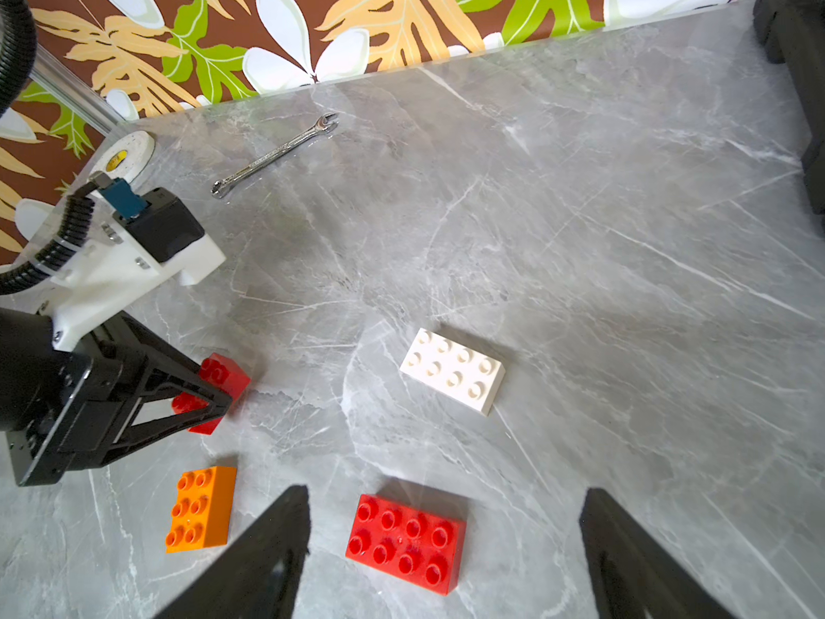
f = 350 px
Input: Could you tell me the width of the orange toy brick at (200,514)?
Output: 3.9 centimetres
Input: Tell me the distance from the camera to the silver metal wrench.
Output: 42.4 centimetres
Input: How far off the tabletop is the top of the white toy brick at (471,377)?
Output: 2.4 centimetres
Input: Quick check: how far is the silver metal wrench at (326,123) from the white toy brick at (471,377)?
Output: 36.0 centimetres
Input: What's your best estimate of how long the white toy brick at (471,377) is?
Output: 6.6 centimetres
